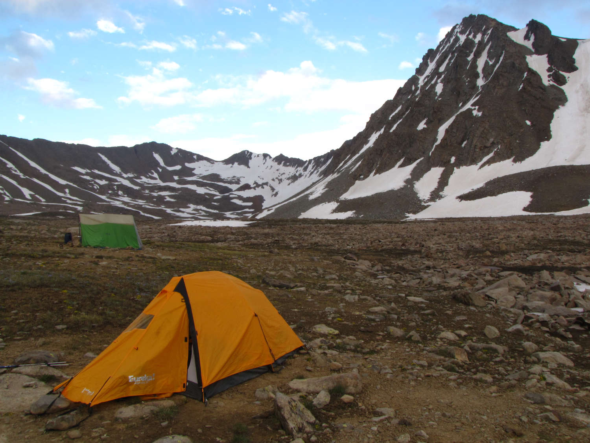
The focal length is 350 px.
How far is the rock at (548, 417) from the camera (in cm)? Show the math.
Endpoints: (538, 414), (559, 421)
Actual size ≈ 30.0 cm
Size in pixels = √((559 - 538)² + (421 - 414)²) = 22 px
Distance from the camera = focal length × actual size / size in pixels = 350 × 30.0 / 22 = 477.3 cm
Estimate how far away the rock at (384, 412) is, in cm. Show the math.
Endpoints: (373, 410), (395, 413)
Actual size ≈ 32.1 cm
Size in pixels = √((395 - 373)² + (413 - 410)²) = 22 px
Distance from the camera = focal length × actual size / size in pixels = 350 × 32.1 / 22 = 510.7 cm
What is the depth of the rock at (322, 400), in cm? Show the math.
Endpoints: (328, 391), (315, 406)
Actual size ≈ 30.6 cm
Size in pixels = √((328 - 315)² + (406 - 391)²) = 20 px
Distance from the camera = focal length × actual size / size in pixels = 350 × 30.6 / 20 = 535.5 cm
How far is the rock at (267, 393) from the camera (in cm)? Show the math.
Endpoints: (255, 391), (278, 391)
Actual size ≈ 37.3 cm
Size in pixels = 278 - 255 = 23 px
Distance from the camera = focal length × actual size / size in pixels = 350 × 37.3 / 23 = 567.6 cm
